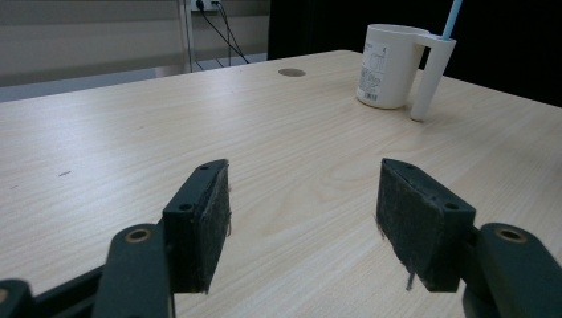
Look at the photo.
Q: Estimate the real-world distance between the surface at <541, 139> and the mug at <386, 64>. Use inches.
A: Approx. 8.1in.
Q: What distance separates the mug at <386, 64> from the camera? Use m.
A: Approx. 0.355m.
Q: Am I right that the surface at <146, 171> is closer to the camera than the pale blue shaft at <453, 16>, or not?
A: Yes.
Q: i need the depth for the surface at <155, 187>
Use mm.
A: Approx. 225mm.
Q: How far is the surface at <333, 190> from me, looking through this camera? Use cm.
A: Approx. 23.8cm.
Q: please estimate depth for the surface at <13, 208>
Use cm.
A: Approx. 19.7cm.
